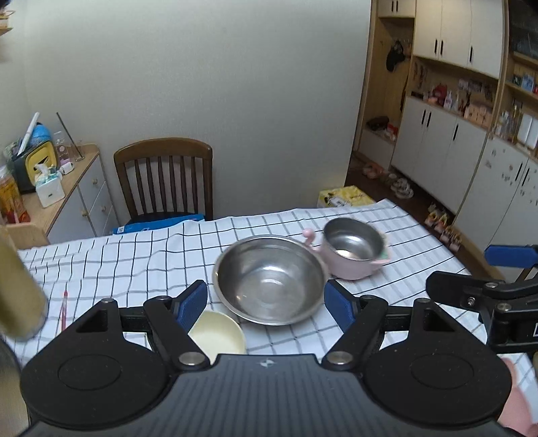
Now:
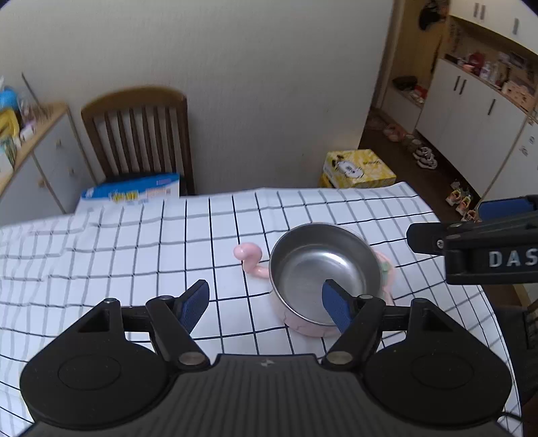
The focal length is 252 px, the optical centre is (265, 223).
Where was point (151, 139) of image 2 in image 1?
[176, 184]
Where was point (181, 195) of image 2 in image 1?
hidden
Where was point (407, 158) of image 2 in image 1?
[386, 192]
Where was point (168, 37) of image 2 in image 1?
[193, 96]
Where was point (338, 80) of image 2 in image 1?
[325, 130]
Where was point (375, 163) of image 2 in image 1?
[360, 196]
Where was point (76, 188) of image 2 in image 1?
[106, 224]
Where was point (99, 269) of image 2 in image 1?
[193, 262]
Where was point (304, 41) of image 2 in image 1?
[299, 100]
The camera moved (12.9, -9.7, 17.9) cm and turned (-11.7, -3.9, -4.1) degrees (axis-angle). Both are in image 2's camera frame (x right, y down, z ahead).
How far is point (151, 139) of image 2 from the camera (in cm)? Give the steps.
Match in image 1: (176, 184)
Lens distortion: too large to triangulate
Estimated depth ≈ 85.3 cm
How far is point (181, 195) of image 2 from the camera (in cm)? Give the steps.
Match in image 1: hidden, so can't triangulate
Estimated depth ≈ 83.5 cm
